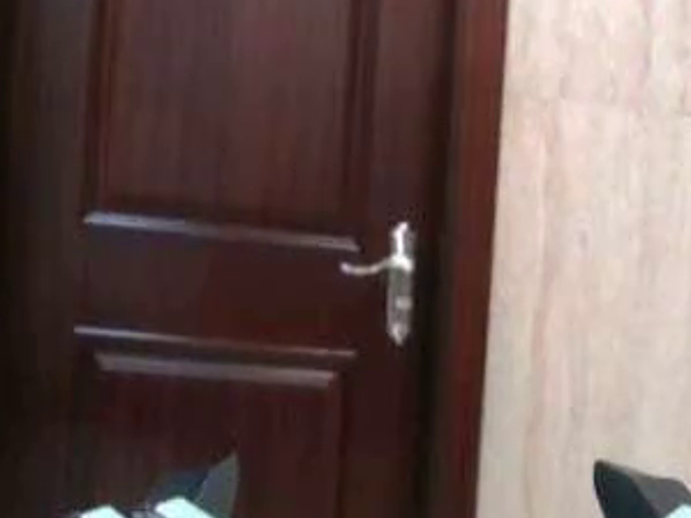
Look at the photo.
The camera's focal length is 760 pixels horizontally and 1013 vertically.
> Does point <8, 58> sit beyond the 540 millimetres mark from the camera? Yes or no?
Yes.
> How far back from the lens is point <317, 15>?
Approximately 1220 millimetres.
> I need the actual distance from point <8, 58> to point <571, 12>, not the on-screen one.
Approximately 870 millimetres.
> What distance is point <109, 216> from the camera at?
Approximately 1201 millimetres.
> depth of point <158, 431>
Approximately 1219 millimetres.
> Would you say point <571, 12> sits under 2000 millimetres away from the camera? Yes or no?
Yes.
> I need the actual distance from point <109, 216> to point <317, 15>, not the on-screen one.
Approximately 409 millimetres.
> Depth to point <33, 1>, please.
Approximately 1181 millimetres.
